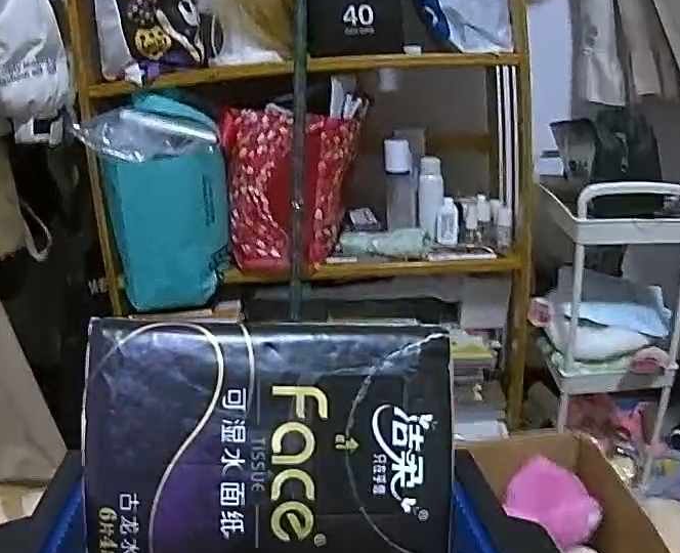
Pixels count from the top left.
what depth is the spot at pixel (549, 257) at 107.8cm
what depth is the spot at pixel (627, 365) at 87.1cm
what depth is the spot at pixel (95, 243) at 111.2cm
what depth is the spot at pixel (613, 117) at 84.9cm
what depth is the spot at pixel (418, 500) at 10.1cm
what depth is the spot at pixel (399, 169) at 103.4cm
